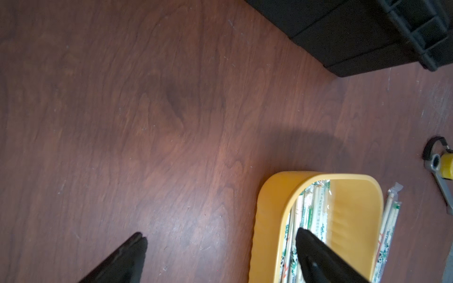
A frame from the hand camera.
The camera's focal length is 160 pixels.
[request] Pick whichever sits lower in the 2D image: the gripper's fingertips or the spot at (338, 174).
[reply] In the 2D image, the gripper's fingertips appear lower than the spot at (338, 174).
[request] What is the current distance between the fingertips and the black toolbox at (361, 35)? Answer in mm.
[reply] The gap is 216 millimeters.
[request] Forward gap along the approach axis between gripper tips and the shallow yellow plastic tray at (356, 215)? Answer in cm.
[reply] 9.8 centimeters.
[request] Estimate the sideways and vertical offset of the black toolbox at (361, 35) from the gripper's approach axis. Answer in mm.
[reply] To center the black toolbox at (361, 35) on the tool axis, the gripper moves 139 millimeters to the right and 107 millimeters up.
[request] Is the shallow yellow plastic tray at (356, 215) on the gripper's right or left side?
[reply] Right, no doubt.
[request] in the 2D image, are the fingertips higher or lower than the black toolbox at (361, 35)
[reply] The fingertips are lower in the 2D image.
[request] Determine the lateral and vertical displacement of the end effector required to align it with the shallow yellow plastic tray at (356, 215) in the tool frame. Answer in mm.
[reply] It's 192 millimeters to the right and 102 millimeters down in the gripper's frame.
